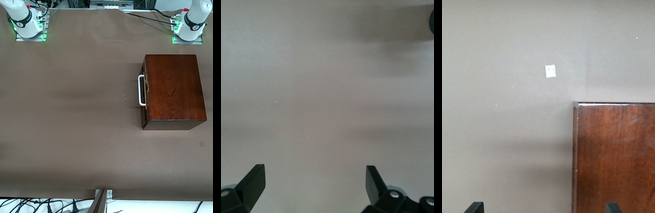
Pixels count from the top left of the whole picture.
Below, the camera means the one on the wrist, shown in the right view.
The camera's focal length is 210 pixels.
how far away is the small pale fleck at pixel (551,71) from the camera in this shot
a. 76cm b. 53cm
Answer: b
